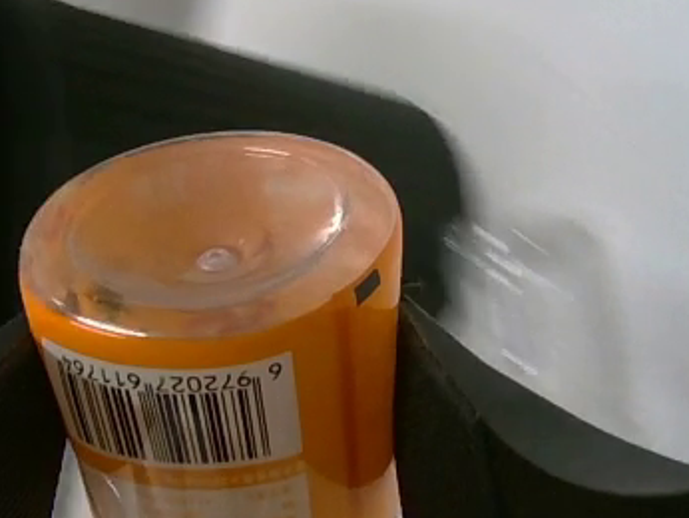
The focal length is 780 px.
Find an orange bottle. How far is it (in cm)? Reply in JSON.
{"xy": [220, 387], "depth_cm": 10.3}
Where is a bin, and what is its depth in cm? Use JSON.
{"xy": [190, 86], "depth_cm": 34.7}
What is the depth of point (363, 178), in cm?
12.9
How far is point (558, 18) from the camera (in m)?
0.426
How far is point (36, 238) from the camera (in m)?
0.121
